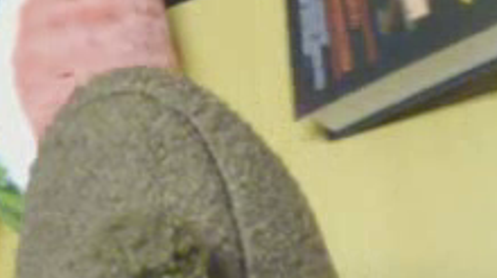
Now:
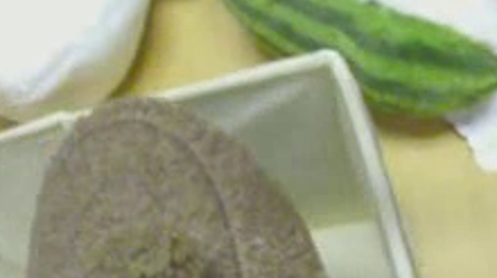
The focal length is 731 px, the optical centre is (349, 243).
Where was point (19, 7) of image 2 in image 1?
out of view
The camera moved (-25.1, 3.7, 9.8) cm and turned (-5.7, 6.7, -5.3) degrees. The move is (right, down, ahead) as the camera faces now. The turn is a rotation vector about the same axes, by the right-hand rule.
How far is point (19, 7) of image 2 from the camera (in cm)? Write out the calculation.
Match in image 1: out of view, so can't triangulate
Estimated depth ≈ 34.7 cm
